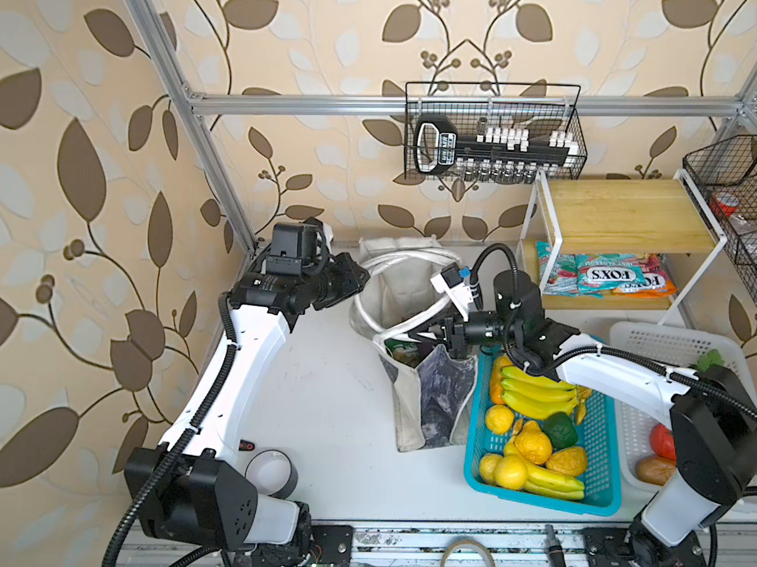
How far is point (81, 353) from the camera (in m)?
0.674
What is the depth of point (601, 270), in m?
0.886
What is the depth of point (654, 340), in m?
0.942
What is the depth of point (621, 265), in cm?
89.7
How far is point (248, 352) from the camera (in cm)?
48.4
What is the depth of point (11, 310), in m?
0.571
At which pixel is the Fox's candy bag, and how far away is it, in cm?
(597, 275), 88.5 cm
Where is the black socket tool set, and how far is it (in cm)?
(485, 153), 86.7 cm
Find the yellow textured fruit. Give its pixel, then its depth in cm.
(530, 439), 82.1 cm
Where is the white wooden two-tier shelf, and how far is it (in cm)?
(616, 216), 81.1 cm
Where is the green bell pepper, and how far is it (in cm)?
(560, 426), 83.3 cm
